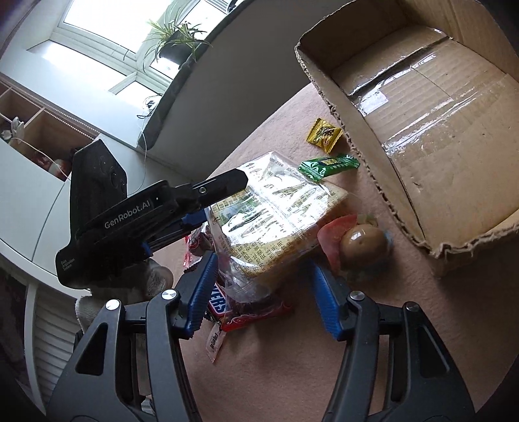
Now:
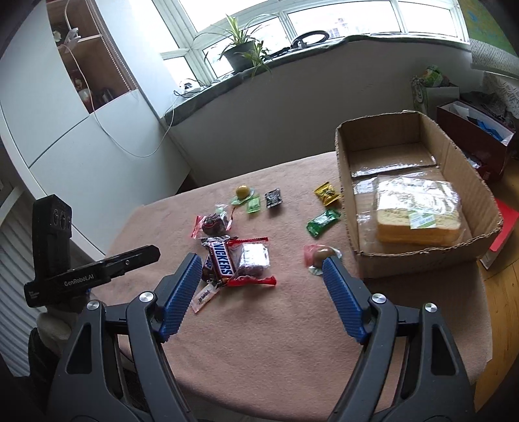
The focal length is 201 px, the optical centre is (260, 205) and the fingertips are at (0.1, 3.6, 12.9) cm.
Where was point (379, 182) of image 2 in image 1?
[390, 85]
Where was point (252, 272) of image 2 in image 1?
[250, 309]
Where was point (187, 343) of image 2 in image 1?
[217, 398]
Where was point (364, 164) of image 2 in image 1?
[357, 74]
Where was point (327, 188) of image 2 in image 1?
[320, 127]
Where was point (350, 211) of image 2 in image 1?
[368, 144]
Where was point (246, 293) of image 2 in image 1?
[258, 331]
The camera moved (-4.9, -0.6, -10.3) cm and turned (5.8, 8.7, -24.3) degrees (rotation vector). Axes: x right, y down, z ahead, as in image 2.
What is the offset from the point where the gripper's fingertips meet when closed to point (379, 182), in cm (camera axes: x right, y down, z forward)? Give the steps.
In image 1: (390, 85)
Lens distortion: too large to triangulate
Estimated depth: about 20.8 cm
Right of the camera: about 14.2 cm
Down from the camera: about -2.7 cm
From the fingertips = (right, down, depth) - fingertips = (14.2, -2.7, 20.8) - (0.1, 3.6, 12.9) = (14.1, -6.3, 7.9) cm
If I closed now, would that point be between the fingertips? no
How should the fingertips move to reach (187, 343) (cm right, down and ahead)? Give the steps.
In image 1: (217, 398)
Lens distortion: too large to triangulate
Estimated depth: about 19.9 cm
Right of the camera: about -9.4 cm
Down from the camera: about 17.7 cm
From the fingertips = (right, down, depth) - fingertips = (-9.4, 17.7, 19.9) - (0.1, 3.6, 12.9) = (-9.5, 14.1, 7.0) cm
If I closed now, would that point be between the fingertips? no
